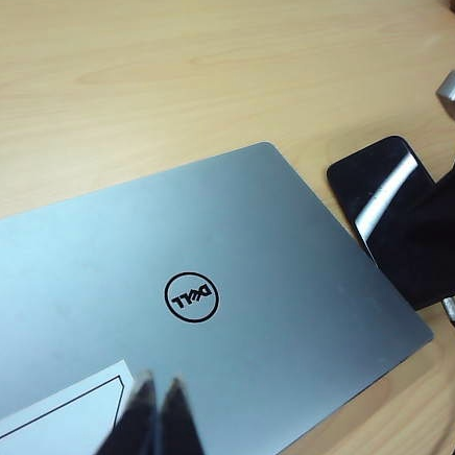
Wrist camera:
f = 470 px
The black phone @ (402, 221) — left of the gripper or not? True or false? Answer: false
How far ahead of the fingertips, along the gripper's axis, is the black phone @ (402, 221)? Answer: 31 centimetres
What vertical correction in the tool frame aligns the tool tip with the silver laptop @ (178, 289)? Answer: down 14 centimetres
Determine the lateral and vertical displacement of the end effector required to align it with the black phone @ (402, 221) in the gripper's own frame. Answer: right 19 centimetres and down 15 centimetres
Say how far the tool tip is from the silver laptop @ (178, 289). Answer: 25 centimetres
